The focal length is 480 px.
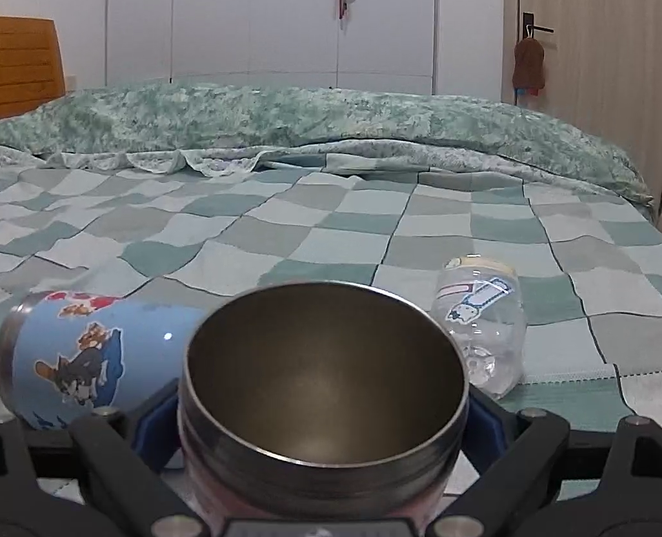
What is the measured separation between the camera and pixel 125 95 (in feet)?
4.017

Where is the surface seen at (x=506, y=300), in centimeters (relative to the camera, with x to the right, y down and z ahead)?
(10.6, 1.9, 27.7)

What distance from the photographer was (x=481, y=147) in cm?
89.1

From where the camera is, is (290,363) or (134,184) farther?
(134,184)

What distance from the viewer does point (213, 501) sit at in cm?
9.7

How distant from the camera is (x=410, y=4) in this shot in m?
1.859

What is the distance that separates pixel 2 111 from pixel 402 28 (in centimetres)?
171.9

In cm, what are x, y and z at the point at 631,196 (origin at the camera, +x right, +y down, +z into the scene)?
(61.1, -14.7, 83.5)

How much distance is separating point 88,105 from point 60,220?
740mm

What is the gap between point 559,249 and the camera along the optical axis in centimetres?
52.9

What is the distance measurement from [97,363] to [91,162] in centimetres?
92.2

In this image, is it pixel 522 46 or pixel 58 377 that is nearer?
pixel 58 377

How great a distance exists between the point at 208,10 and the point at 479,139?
1752 millimetres

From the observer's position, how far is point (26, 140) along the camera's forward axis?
112.4cm

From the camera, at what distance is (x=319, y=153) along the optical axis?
0.930 m

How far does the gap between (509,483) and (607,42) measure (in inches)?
90.13

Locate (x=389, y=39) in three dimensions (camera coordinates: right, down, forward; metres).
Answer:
(0.259, -1.005, 1.937)

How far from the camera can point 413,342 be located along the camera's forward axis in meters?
0.135

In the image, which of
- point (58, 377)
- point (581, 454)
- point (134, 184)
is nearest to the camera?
point (581, 454)

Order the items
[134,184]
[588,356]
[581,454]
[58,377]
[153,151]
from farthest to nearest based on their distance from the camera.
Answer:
[153,151]
[134,184]
[588,356]
[58,377]
[581,454]

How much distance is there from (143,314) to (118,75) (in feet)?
8.284

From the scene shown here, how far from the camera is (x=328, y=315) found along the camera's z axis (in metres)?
0.145
